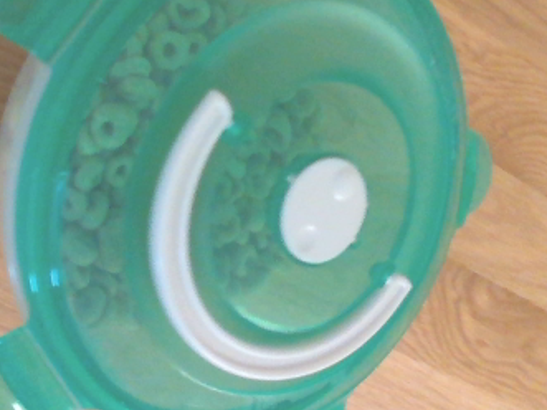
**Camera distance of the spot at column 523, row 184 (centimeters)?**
49.9 centimeters.

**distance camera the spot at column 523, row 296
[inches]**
20.3 inches.

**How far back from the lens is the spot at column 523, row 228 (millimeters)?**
505 millimeters.

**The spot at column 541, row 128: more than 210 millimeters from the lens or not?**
Yes.

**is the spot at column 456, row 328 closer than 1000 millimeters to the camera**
Yes.

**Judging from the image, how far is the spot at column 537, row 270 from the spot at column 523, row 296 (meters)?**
0.015 meters.

